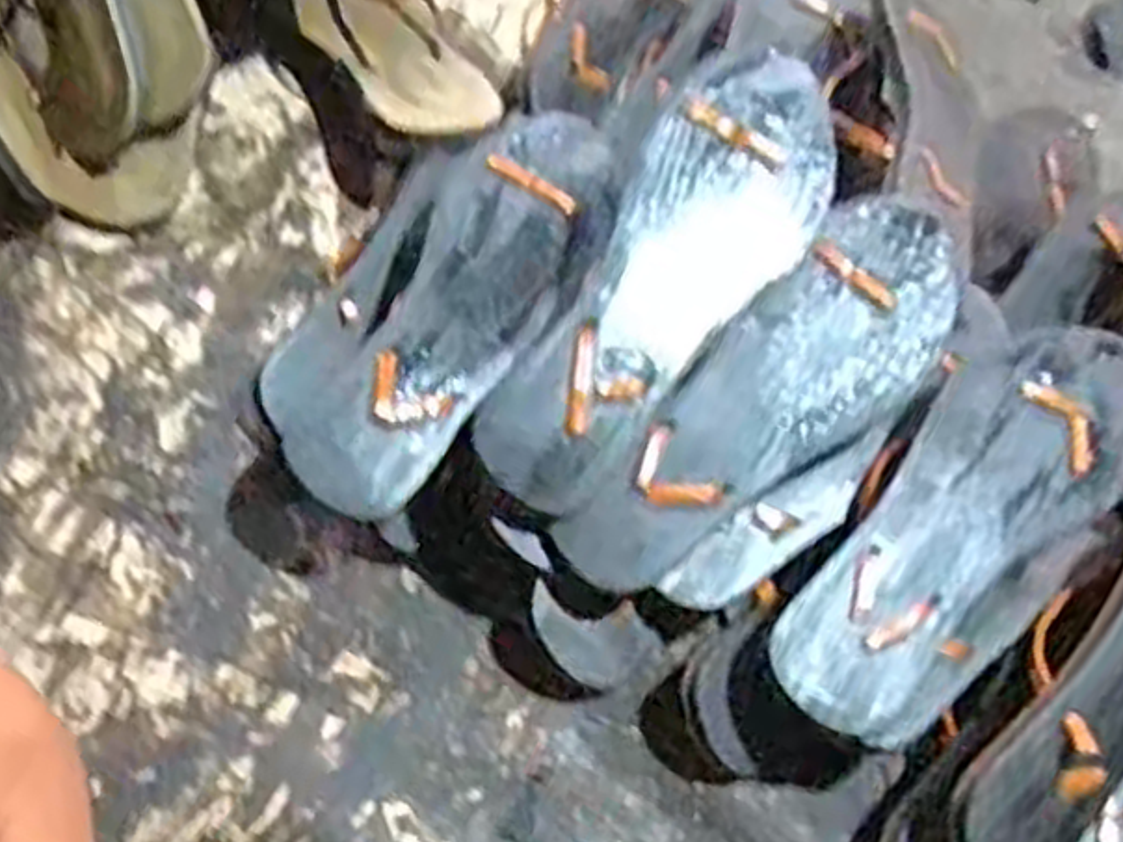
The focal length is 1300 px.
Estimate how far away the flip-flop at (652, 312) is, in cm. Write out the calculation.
Opposite edges: (805, 61), (533, 515)
Real size ≈ 24.9 cm
Size in the image = √((805 - 533)² + (515 - 61)²) = 529 px
Depth = focal length · real size / size in the image = 1300 · 24.9 / 529 = 61.2 cm
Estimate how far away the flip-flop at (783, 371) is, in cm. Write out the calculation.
Opposite edges: (945, 221), (605, 594)
Real size ≈ 24.4 cm
Size in the image = √((945 - 605)² + (594 - 221)²) = 505 px
Depth = focal length · real size / size in the image = 1300 · 24.4 / 505 = 62.8 cm
